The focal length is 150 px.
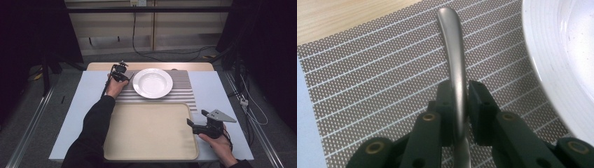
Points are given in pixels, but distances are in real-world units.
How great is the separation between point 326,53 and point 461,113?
0.11 m

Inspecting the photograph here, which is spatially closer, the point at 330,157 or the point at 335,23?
the point at 330,157

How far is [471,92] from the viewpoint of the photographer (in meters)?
0.09

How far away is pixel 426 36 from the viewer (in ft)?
0.41

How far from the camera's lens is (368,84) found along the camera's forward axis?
111 mm

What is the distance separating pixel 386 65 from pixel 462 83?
61 millimetres

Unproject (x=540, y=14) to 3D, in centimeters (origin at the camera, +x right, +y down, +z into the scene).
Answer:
(5.9, -4.4, 9.4)

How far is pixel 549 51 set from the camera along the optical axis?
8.8cm

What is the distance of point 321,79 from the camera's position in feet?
0.36

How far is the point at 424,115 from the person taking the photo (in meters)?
0.07

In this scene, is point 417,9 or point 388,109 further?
point 417,9

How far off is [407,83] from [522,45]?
0.10m

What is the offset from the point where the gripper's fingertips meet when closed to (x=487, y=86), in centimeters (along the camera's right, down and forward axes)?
(2.1, -0.6, 0.0)

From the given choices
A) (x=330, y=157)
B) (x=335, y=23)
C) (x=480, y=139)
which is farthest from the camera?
(x=335, y=23)

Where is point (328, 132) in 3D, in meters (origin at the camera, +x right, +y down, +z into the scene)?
(-0.079, 0.033, 0.101)

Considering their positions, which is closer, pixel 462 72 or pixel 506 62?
pixel 462 72

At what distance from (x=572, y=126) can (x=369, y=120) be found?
0.389 ft

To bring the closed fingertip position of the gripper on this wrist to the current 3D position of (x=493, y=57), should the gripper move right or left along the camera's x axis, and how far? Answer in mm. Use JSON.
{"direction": "right", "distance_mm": 28}

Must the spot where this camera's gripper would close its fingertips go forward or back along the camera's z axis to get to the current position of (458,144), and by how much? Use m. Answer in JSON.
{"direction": "back", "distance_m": 0.027}

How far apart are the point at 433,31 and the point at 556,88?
3.69 inches

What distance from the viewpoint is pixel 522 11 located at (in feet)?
0.30

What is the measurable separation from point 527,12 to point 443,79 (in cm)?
6.7

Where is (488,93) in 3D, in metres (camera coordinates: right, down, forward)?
(0.023, 0.005, 0.082)

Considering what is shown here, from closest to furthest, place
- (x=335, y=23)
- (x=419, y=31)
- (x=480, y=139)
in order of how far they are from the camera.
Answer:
(x=480, y=139), (x=419, y=31), (x=335, y=23)

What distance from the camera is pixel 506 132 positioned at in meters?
0.06

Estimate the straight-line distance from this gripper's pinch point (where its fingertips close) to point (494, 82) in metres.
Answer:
0.03

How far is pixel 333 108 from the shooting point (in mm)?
106
